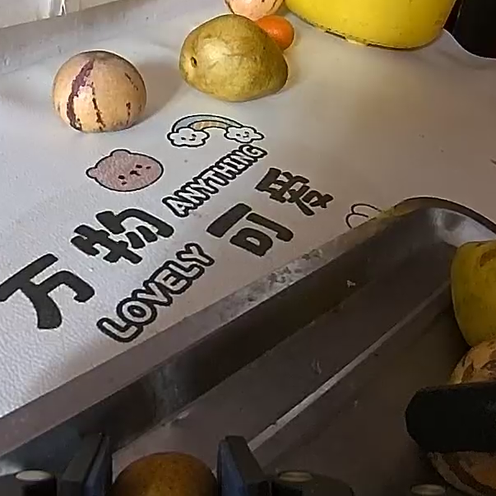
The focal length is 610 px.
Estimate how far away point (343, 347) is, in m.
0.225
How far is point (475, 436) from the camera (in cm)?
14.1
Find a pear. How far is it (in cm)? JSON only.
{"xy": [233, 58], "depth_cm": 34.0}
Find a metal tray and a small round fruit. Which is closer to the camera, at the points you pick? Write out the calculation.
Metal tray: pixel (306, 363), depth ~ 21.7 cm
Small round fruit: pixel (96, 89), depth ~ 30.1 cm
Comparison: 21.7 < 30.1
Closer to the camera: metal tray
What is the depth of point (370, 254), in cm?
25.7
